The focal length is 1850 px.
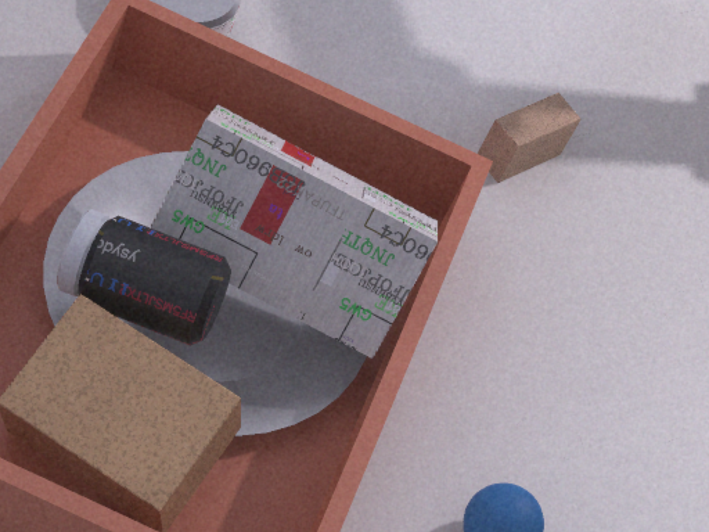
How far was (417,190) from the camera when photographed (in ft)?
4.53

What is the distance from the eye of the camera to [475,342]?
134.6 centimetres

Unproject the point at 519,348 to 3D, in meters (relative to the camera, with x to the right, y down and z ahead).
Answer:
(0.121, 0.060, 1.354)

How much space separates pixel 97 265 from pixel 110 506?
6.12 inches

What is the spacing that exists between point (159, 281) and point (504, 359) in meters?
0.29

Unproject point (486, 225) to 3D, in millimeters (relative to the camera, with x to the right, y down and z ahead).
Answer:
(101, -31, 1411)

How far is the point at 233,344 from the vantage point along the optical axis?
1280 millimetres

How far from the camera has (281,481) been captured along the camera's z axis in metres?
1.24

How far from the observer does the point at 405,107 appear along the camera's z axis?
145.6 cm

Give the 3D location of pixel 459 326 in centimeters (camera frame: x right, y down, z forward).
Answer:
(7.6, 4.4, 135.1)

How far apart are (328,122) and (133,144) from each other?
0.14m

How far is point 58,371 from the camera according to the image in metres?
1.15

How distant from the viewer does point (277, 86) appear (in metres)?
1.35

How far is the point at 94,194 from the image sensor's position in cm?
130.3

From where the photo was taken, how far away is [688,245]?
145.6 cm
